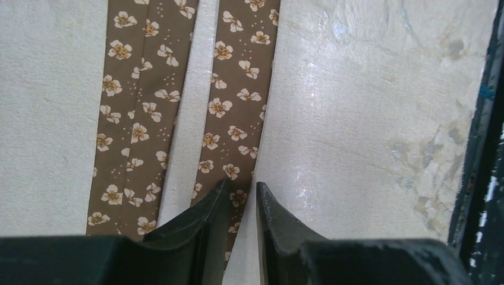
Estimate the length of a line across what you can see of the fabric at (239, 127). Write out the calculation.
Physical size: about 3.3 cm
Endpoints: (206, 123), (261, 131)
Size in pixels = sqrt((261 - 206)^2 + (131 - 123)^2) = 56 px
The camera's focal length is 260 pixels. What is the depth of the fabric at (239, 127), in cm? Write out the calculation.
Depth = focal length * physical size / size in pixels = 260 * 3.3 / 56 = 15.3 cm
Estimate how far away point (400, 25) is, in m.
0.158
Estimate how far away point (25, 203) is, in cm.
14.6
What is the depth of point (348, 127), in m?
0.164
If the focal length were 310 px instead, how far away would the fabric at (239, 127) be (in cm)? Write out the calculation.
Depth = focal length * physical size / size in pixels = 310 * 3.3 / 56 = 18.3 cm
